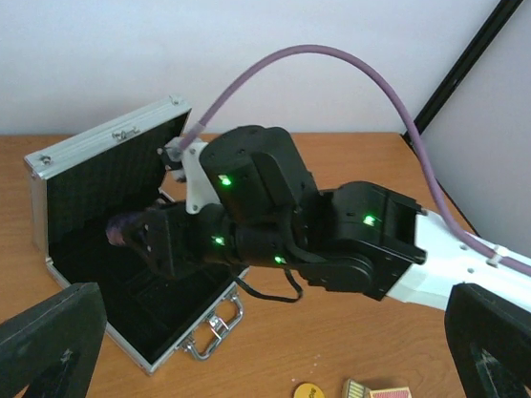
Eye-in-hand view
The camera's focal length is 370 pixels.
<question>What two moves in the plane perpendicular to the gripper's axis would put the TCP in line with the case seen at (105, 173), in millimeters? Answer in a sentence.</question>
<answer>The in-plane displacement from the gripper axis to the case seen at (105, 173) amounts to 215 mm left and 129 mm down.</answer>
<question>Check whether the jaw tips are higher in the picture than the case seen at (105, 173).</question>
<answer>No.</answer>
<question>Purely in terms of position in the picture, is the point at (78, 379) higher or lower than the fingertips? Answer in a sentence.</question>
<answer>The point at (78, 379) is lower in the picture.</answer>
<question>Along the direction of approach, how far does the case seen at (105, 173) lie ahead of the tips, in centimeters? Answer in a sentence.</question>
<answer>Counting only the direction the gripper points, the case seen at (105, 173) is ahead of the jaw tips by 35.4 cm.</answer>
